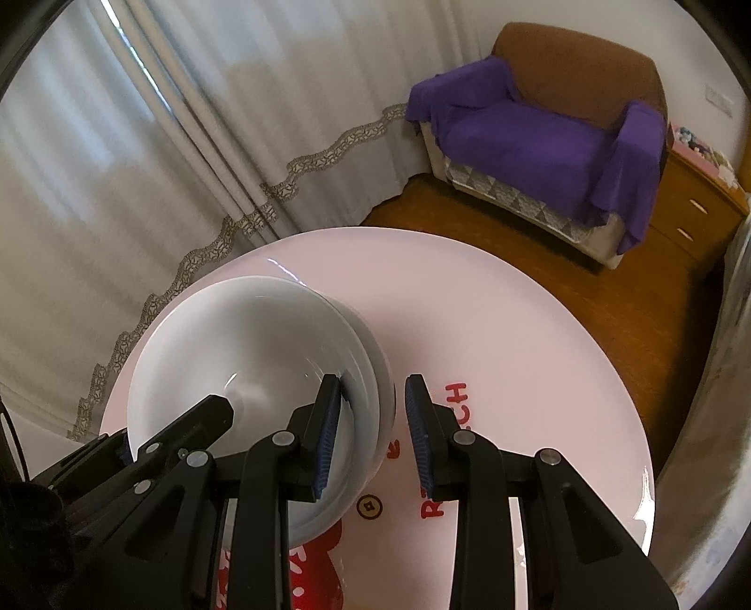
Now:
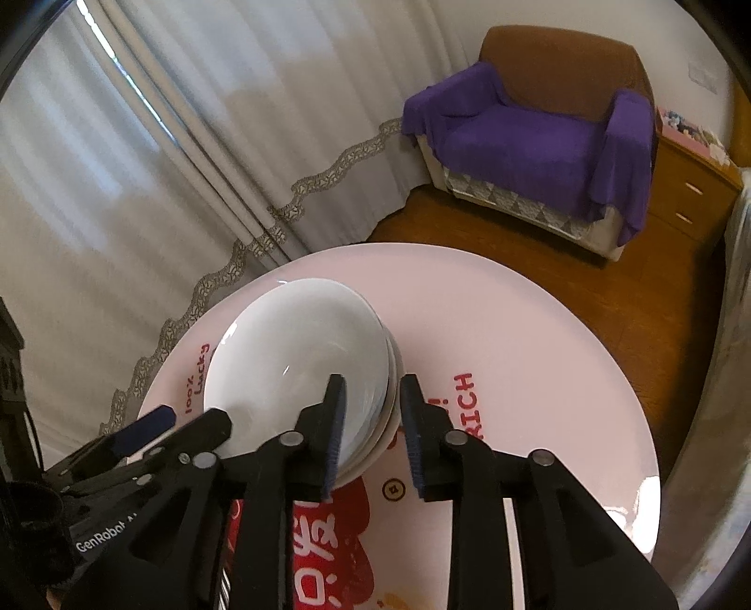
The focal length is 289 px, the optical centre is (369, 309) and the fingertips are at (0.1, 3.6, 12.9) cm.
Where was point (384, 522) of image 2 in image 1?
[358, 538]
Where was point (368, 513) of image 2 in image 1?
[340, 529]
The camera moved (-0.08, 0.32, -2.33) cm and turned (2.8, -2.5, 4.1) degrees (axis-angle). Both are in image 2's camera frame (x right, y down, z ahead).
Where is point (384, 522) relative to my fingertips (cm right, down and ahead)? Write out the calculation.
In image 1: (358, 538)
Lens distortion: too large to triangulate
Depth by eye: about 13.6 cm
Right of the camera: about 0.9 cm
Down from the camera: about 12.5 cm
Offset = (right, down, depth) - fingertips = (0.9, 12.5, 13.6) - (0.1, 3.6, 12.9) = (0.8, 8.9, 0.7) cm
Would the fingertips close on that exact spot? no
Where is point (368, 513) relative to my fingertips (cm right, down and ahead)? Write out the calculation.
In image 1: (340, 529)
Lens distortion: too large to triangulate
Depth by eye: about 14.3 cm
Right of the camera: about 0.0 cm
Down from the camera: about 12.3 cm
Offset = (right, down, depth) - fingertips = (0.0, 12.3, 14.3) - (0.1, 3.6, 12.9) = (-0.1, 8.7, 1.4) cm
Would the fingertips close on that exact spot? no
